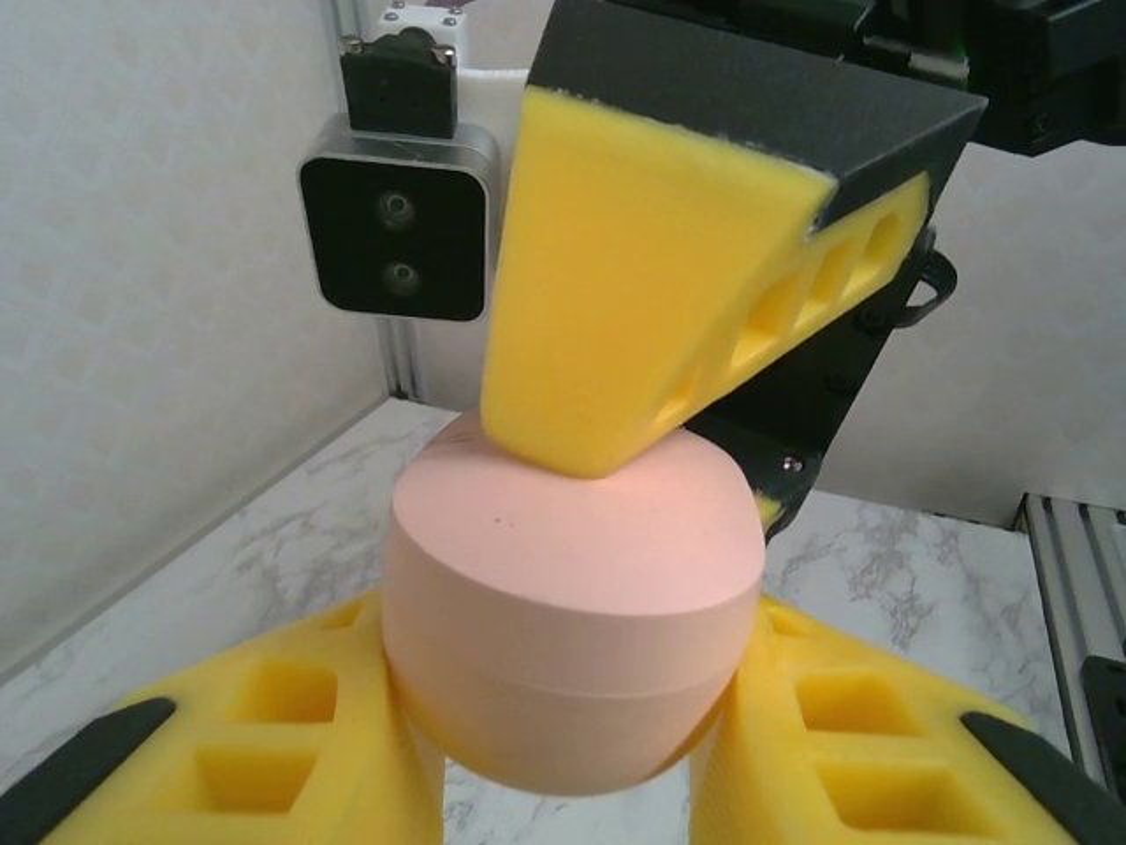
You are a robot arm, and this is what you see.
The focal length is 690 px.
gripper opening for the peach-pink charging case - 35 mm
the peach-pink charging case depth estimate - 54 mm
